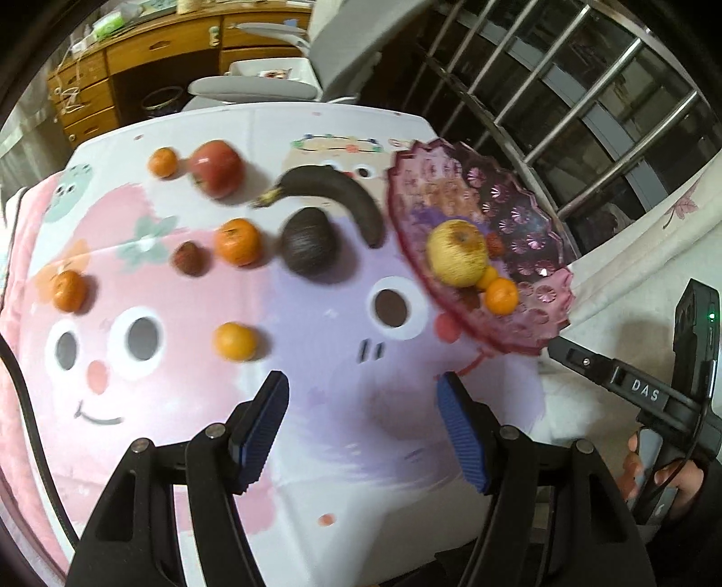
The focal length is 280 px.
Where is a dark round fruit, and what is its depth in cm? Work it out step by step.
Location: (309, 246)
Opposite edges: (282, 259), (333, 227)
Apparent span = √((333 - 282)² + (259 - 227)²) = 60 px
True span ≈ 5.1 cm
Depth = focal length × true span / apparent span = 280 × 5.1 / 60 = 23.8 cm
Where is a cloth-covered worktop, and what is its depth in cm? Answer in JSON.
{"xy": [343, 452], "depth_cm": 21.8}
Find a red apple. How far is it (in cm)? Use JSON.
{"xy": [217, 168], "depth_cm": 22.1}
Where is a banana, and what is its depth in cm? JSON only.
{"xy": [334, 194], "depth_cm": 29.1}
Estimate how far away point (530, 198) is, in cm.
32.6
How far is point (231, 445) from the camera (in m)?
0.069
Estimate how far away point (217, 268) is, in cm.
24.2
